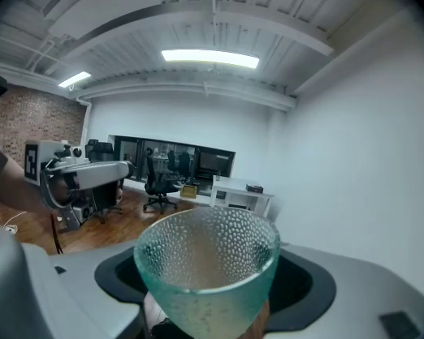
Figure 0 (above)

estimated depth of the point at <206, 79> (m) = 1.70
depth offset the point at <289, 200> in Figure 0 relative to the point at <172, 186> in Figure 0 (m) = -0.44
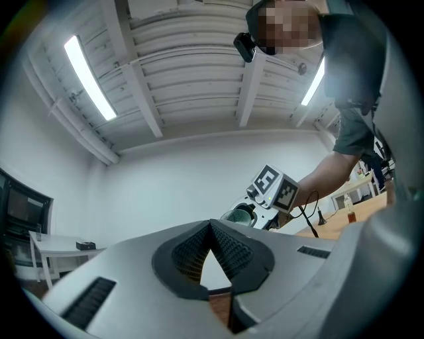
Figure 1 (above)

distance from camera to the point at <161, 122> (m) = 1.52
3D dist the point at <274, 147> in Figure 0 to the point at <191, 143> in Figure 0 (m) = 1.67
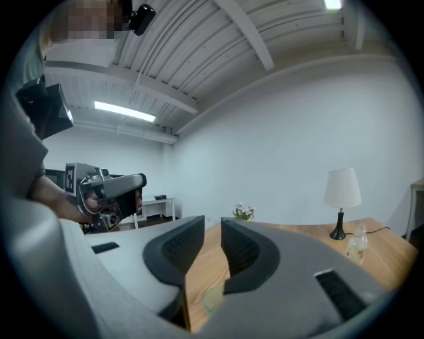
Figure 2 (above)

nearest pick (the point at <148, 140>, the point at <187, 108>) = point at <187, 108>
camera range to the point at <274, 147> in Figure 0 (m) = 2.17
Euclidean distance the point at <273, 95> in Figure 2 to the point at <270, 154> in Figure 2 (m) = 0.74
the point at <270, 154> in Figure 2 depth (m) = 1.06
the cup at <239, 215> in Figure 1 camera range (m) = 0.27
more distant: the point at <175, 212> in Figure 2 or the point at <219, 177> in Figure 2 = point at <175, 212> in Figure 2
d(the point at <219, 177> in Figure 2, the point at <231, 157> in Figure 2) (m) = 0.38
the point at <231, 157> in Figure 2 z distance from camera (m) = 1.43
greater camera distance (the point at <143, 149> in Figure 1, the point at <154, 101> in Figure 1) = point at <143, 149> in Figure 1
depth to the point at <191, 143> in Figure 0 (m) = 2.61
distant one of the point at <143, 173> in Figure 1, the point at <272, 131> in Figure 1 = point at <272, 131> in Figure 1
